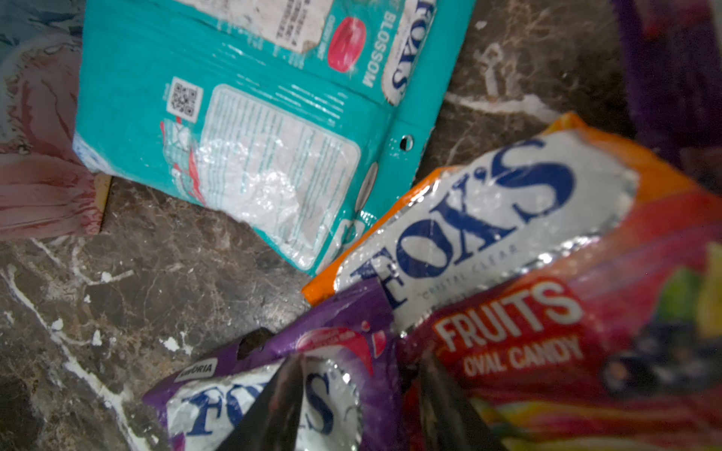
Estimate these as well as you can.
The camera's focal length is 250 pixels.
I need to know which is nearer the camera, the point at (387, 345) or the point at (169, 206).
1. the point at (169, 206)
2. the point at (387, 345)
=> 2.
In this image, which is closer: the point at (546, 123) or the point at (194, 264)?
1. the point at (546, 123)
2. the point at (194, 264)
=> 1.
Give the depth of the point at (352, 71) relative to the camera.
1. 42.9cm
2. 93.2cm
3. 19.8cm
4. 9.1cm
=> 4.
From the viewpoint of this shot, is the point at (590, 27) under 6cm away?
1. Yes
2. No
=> 2.
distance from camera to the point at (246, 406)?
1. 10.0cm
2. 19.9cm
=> 1.
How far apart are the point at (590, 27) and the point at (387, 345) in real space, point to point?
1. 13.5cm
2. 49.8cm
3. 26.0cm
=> 1.
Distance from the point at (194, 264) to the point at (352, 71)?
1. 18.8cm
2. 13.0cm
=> 2.
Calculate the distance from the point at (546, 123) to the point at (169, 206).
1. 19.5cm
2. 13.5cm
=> 1.
